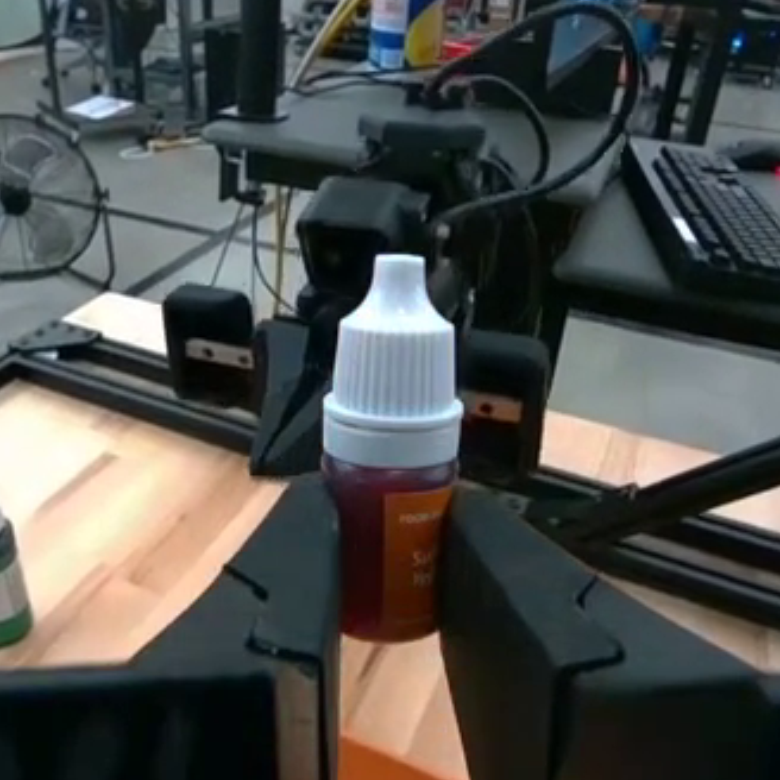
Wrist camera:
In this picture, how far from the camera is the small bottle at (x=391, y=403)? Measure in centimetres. 9.2 centimetres
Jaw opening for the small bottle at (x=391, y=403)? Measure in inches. 0.6 inches
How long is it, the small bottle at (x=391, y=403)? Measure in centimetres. 4.9 centimetres
